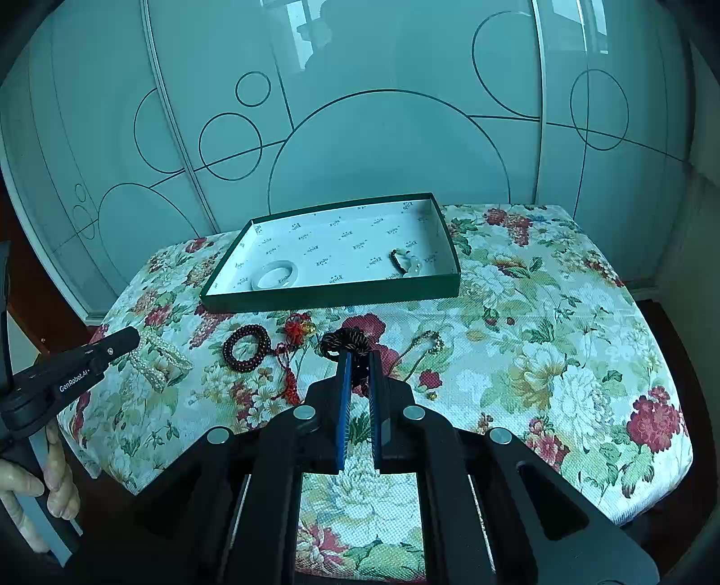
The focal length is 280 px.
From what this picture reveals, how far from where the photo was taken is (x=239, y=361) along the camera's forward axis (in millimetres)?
276

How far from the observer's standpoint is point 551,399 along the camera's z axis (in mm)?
192

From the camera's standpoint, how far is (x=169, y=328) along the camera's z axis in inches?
13.61

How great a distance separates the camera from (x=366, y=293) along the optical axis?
0.998 ft

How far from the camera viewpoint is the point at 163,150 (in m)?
0.448

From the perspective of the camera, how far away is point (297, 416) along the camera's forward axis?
76mm

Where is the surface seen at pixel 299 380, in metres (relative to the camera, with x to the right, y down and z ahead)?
(-0.060, 0.088, 0.257)

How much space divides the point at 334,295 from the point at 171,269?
1.349ft

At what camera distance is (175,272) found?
0.471 m

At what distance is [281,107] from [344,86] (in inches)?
4.75

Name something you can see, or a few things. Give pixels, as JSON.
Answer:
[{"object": "dark beaded strand", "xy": [398, 261]}, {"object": "dark braided cord bracelet", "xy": [346, 340]}]

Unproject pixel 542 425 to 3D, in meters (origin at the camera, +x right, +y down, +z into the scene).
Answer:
(0.155, 0.114, 0.177)

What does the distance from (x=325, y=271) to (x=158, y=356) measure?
0.899ft

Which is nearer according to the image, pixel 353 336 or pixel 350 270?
pixel 353 336

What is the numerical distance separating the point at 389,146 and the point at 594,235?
1.932ft

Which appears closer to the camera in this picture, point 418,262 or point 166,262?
point 418,262

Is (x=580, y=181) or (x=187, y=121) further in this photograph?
(x=580, y=181)

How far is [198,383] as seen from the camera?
0.880ft
